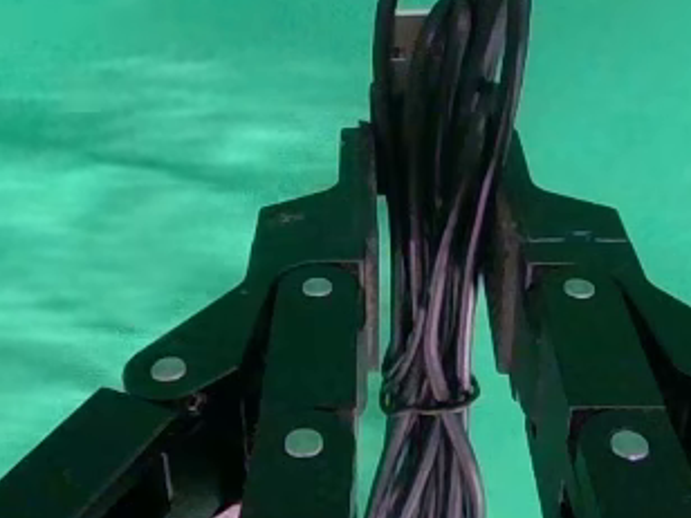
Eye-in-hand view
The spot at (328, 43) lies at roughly 21.3 centimetres from the camera.
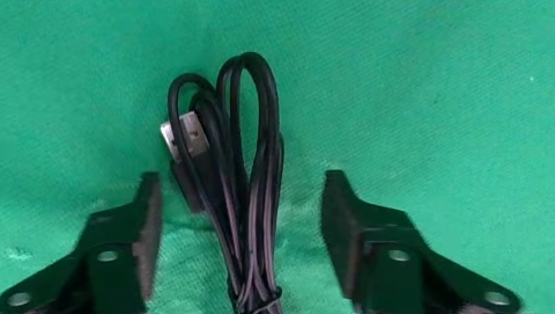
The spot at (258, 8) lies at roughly 14.7 centimetres from the camera.
